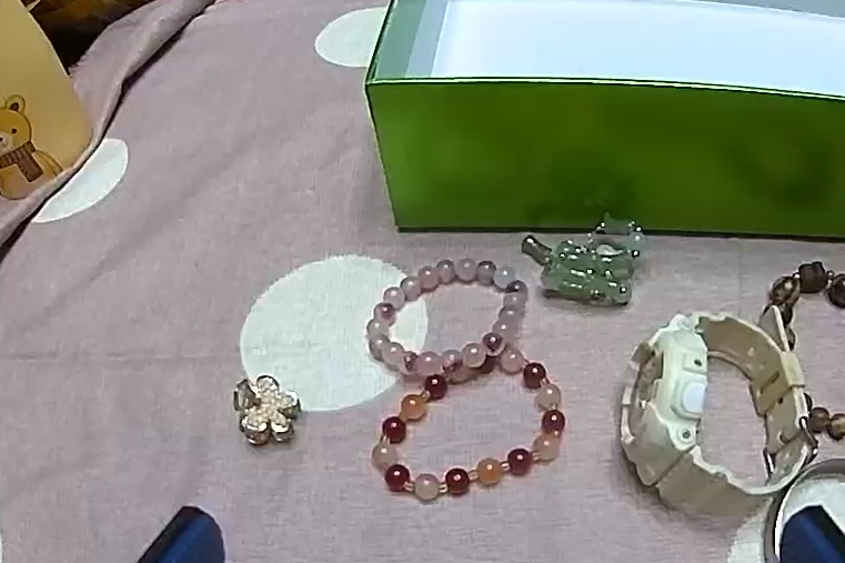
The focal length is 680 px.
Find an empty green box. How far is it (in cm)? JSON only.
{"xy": [711, 169], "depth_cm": 23.7}
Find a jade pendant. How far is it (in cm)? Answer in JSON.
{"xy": [594, 269], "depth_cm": 25.2}
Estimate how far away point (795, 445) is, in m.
0.198
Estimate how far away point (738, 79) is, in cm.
33.1
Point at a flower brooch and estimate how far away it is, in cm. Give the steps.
Position in the image: (267, 408)
Endpoints: (262, 374), (272, 443)
Size in the image = sqrt((272 - 262)^2 + (443 - 374)^2) = 70 px
Actual size ≈ 2.4 cm
Distance from the camera = focal length * actual size / size in the image = 680 * 2.4 / 70 = 23.3 cm
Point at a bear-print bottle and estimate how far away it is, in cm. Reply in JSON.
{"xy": [0, 69], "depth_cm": 25.6}
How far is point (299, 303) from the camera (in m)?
0.256
